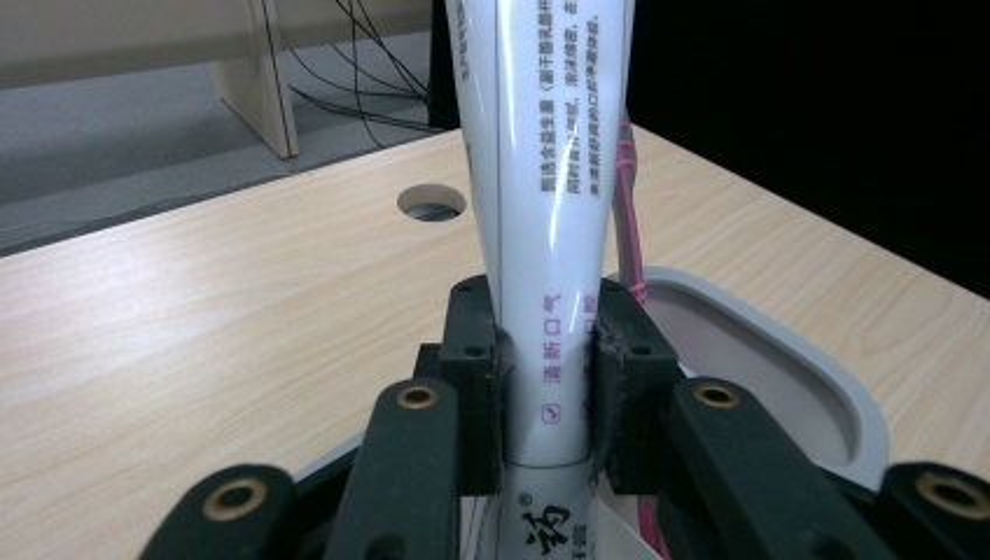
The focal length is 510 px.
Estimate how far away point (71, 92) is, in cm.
181.8
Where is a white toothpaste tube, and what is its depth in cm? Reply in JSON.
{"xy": [542, 211], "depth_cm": 8.5}
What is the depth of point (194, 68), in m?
2.057
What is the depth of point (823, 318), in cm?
31.7
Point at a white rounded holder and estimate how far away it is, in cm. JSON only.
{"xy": [806, 386], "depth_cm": 13.2}
